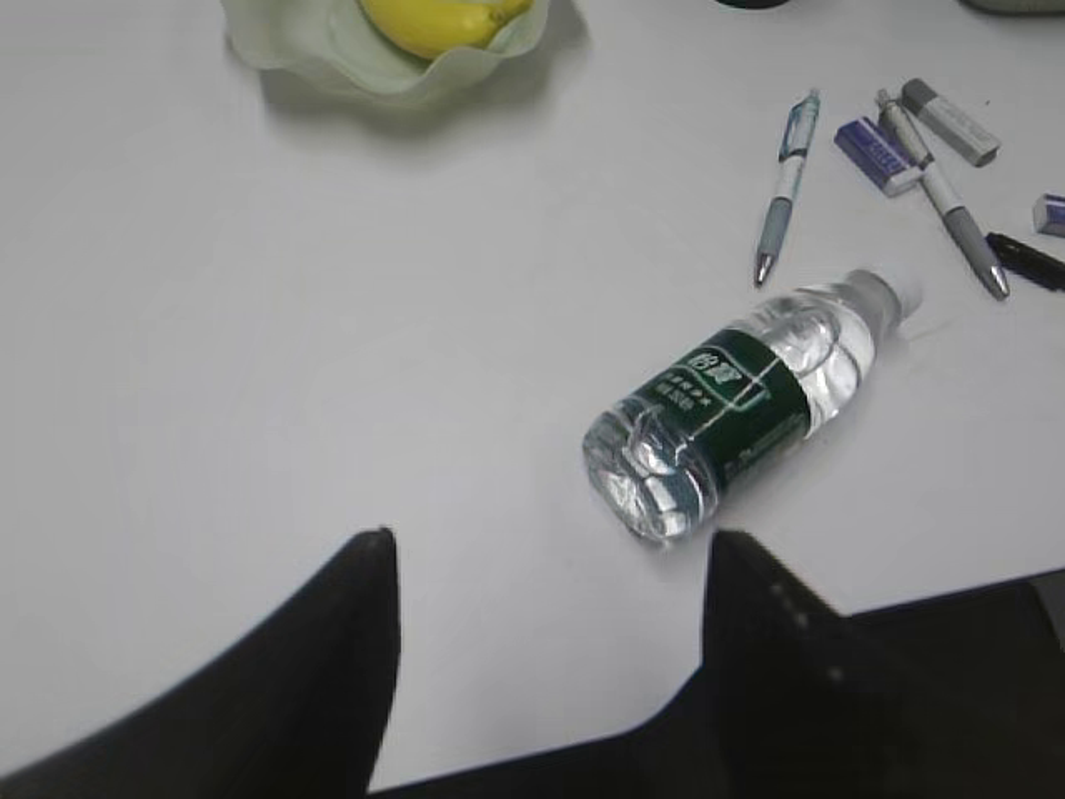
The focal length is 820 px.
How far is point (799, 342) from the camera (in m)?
0.343
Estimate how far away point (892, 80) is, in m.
0.495
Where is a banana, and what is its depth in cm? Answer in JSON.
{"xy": [426, 29], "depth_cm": 46.0}
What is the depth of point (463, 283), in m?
0.413
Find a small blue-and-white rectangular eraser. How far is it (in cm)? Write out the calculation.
Pixel: (867, 145)
Opposite edges: (847, 125), (910, 187)
Size in pixels = √((910 - 847)² + (187 - 125)²) = 88 px
Actual size ≈ 4.9 cm
Distance = focal length · actual size / size in pixels = 820 · 4.9 / 88 = 45.7 cm
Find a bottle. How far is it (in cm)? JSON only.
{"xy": [752, 392], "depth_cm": 32.7}
